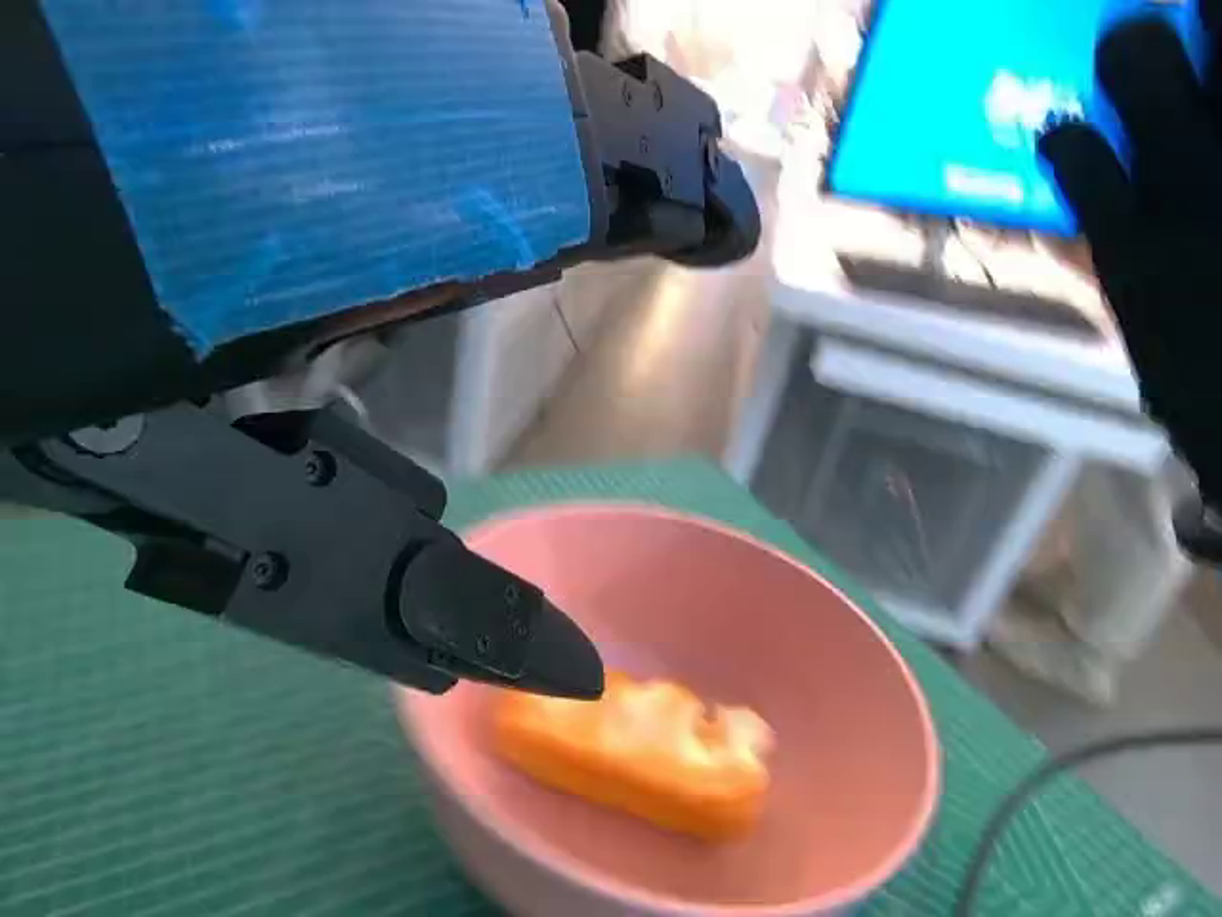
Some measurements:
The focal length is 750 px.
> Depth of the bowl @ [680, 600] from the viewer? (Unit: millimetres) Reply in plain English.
Close to 358 millimeters.
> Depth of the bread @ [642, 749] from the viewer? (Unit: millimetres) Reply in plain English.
Close to 282 millimeters.
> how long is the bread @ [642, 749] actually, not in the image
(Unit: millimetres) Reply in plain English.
I'd say 106 millimeters.
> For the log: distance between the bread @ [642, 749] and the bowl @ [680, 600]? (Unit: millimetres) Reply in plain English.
approx 89 millimeters
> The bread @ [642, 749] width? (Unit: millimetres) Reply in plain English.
51 millimeters
